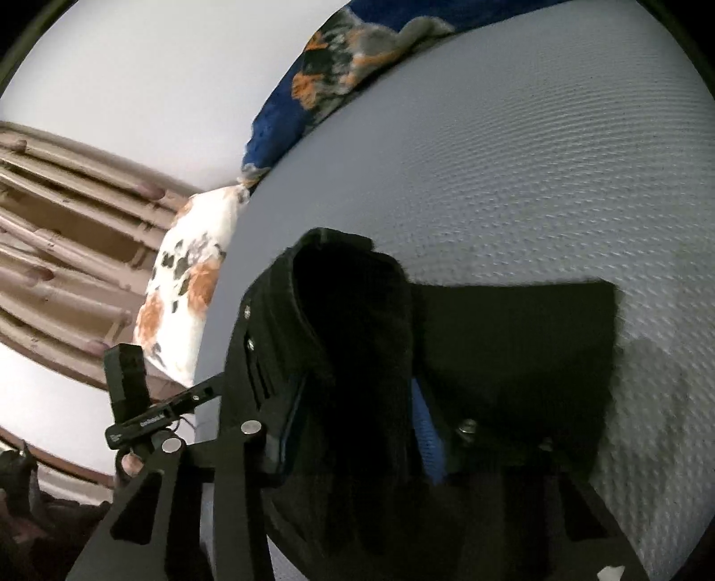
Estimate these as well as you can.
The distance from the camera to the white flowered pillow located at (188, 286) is 67.8 cm.
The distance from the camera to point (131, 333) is 90.4 cm.
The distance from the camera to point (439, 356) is 12.3 cm.
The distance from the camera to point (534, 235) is 10.3 cm.
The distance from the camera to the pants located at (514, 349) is 9.8 cm.
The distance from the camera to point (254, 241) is 47.1 cm.
